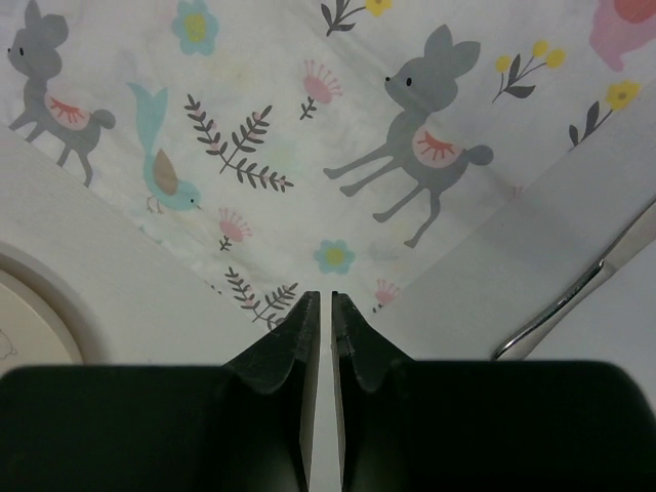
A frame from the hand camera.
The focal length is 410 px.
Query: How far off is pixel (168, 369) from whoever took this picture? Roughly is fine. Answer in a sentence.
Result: Its depth is about 3 centimeters.
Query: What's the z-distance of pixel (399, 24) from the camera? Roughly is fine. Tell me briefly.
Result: 20 centimeters, roughly.
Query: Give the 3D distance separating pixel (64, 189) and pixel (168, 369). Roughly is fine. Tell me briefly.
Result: 29 centimeters
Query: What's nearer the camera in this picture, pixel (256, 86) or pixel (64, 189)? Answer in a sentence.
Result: The nearer one is pixel (256, 86).
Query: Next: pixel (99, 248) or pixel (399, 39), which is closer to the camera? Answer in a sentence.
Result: Pixel (399, 39) is closer to the camera.
